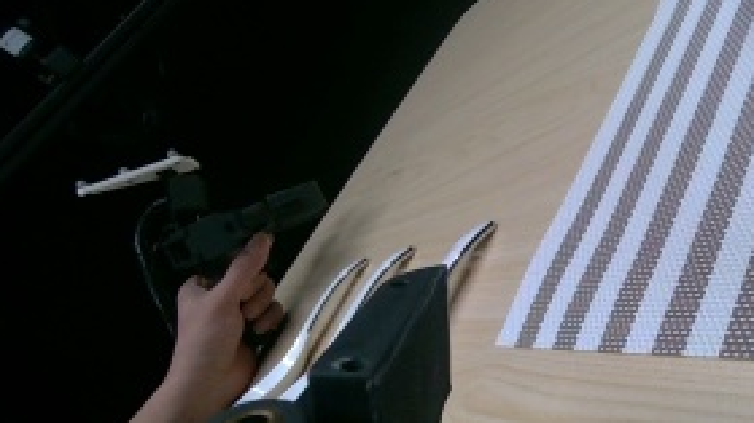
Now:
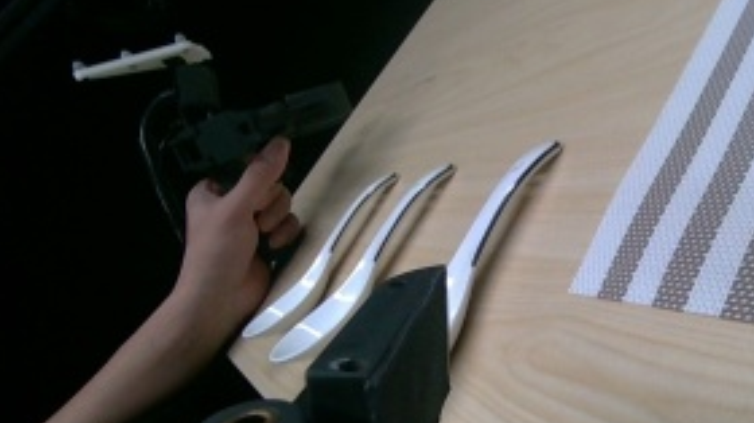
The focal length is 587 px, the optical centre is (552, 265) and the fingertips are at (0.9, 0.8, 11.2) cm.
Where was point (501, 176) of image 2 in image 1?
[448, 252]
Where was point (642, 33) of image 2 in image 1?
[559, 126]
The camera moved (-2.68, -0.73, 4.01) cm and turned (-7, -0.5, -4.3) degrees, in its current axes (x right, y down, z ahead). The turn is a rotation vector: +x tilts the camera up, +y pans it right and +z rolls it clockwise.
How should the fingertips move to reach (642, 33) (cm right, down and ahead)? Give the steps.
Same point in image 1: (559, 126)
Lens distortion: small
Without the rotation = (559, 126) rotated by (7, 0.5, 4.3) degrees = (578, 49)
Parallax in x = 578 - 642 = -64 px
Pixels from centre = 578 - 552 = 26 px
Depth = (focal length * move right - pixels from centre * move ahead) / parallax = (587 * (-2.68) - 26 * 4.01) / (-64) = (-1573.16 - 104.26) / (-64) = -1677.42 / (-64) = 26.2 cm
Right of the camera = (x - centre x) * depth / focal length = (642 - 552) * 26.2 / 587 = 4.0 cm
Down from the camera = (y - centre y) * depth / focal length = (33 - 265) * 26.2 / 587 = -10.4 cm
Offset = (right, down, depth) - fingertips = (4.0, -10.4, 26.2) - (0.9, 0.8, 11.2) = (3.1, -11.2, 15.0) cm
Is that point where the fingertips would close? no
